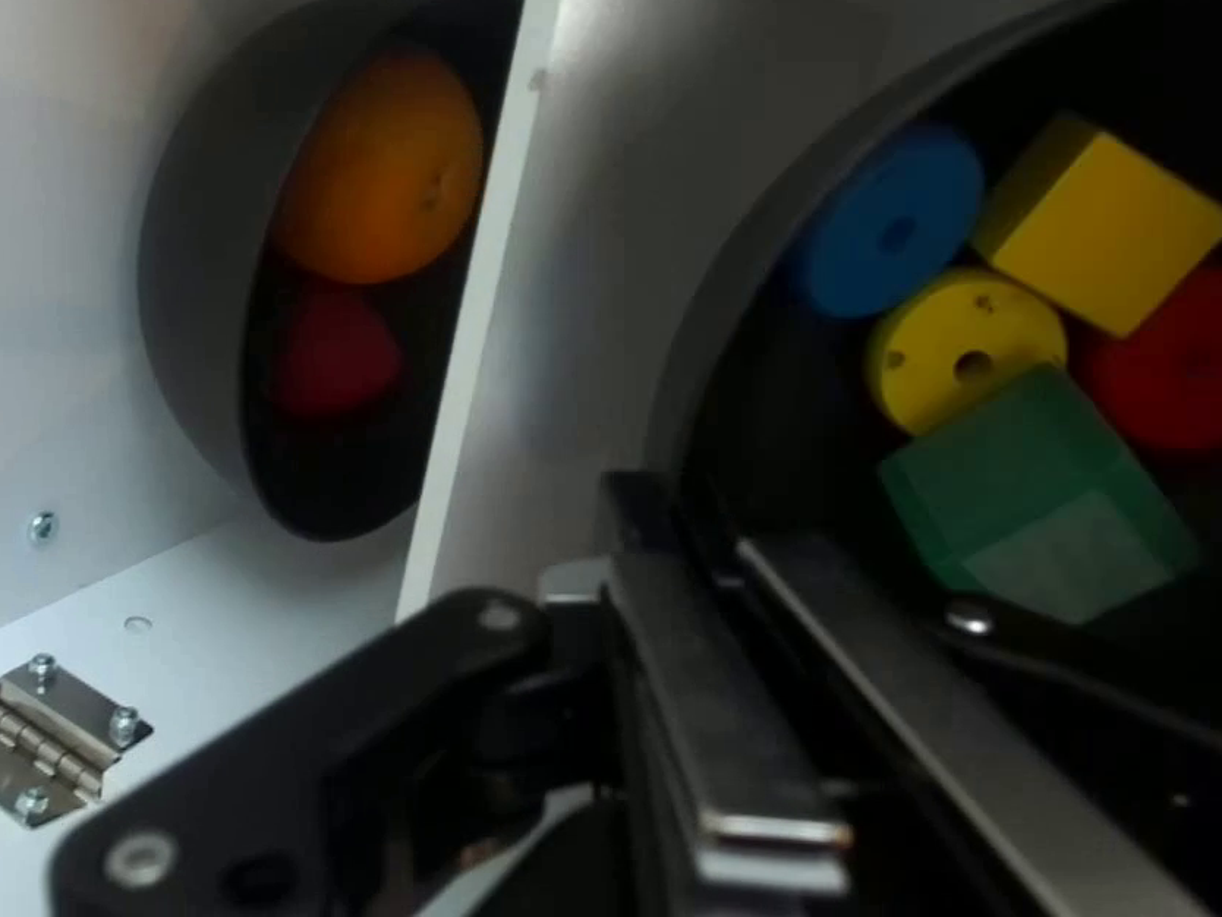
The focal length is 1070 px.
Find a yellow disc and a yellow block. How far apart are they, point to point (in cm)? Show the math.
Yellow disc: at (970, 333), depth ~ 19.1 cm
Yellow block: at (1095, 226), depth ~ 17.8 cm
Difference in the image plane ~ 2.2 cm
Depth difference = 19.1 - 17.8 = 1.3 cm
Distance = sqrt(difference in the image plane**2 + depth difference**2) = sqrt(2.2**2 + 1.3**2) = 2.6 cm
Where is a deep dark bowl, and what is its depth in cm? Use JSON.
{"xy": [326, 468], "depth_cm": 33.6}
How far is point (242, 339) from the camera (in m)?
0.25
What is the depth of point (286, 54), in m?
0.27
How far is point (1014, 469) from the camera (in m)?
0.18
